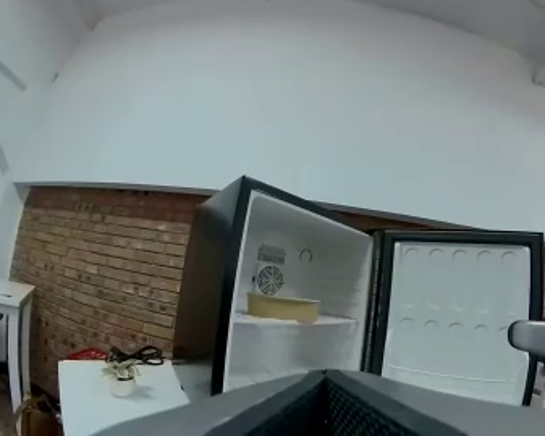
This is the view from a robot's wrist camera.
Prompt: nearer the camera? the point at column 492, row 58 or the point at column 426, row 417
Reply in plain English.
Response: That would be the point at column 426, row 417.

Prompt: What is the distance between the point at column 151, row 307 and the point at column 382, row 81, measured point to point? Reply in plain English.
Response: Around 168.6cm.

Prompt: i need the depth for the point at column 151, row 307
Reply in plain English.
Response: About 116.7cm.

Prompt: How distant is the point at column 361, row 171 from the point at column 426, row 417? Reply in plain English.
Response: roughly 107.8cm

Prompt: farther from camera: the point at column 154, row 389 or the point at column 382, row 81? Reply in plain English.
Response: The point at column 382, row 81, it's more distant.

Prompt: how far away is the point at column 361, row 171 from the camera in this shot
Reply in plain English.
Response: Looks like 103.3cm.

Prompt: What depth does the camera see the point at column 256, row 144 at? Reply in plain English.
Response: About 114.7cm.

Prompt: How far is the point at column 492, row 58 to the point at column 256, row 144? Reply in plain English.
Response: The distance is about 170.7cm.

